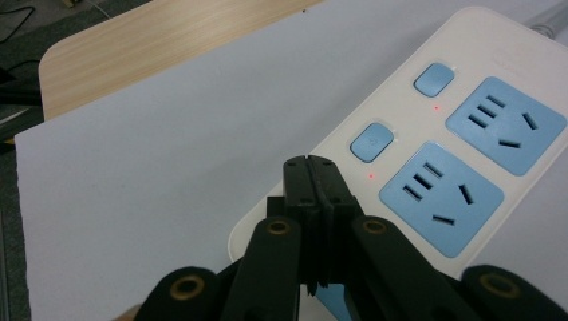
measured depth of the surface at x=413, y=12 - 18.0cm
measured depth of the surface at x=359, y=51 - 17.4cm
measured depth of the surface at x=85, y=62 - 22.8cm
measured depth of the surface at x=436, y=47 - 13.4cm
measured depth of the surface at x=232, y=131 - 16.4cm
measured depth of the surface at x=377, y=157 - 11.8cm
